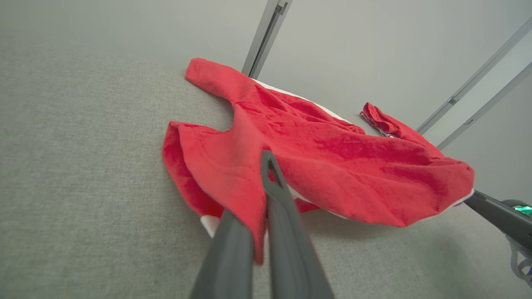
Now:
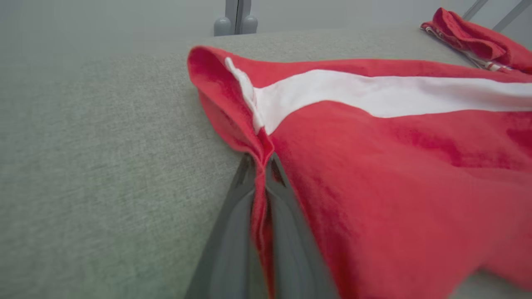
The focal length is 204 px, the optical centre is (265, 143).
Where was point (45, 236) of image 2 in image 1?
[129, 92]
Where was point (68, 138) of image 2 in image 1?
[144, 73]
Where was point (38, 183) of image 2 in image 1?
[129, 79]
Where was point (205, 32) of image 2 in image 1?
hidden
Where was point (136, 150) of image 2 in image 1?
[173, 86]
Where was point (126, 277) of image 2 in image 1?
[159, 111]
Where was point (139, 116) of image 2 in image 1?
[176, 78]
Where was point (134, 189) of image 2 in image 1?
[169, 94]
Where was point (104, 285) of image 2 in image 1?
[150, 110]
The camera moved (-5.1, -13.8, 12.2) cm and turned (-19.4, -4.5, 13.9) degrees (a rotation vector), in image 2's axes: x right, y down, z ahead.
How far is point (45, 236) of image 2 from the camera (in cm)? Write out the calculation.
Match in image 1: (129, 92)
Lens distortion: too large to triangulate
Estimated depth: about 8.8 cm
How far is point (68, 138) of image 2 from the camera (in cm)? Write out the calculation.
Match in image 1: (144, 73)
Lens distortion: too large to triangulate
Estimated depth: about 11.9 cm
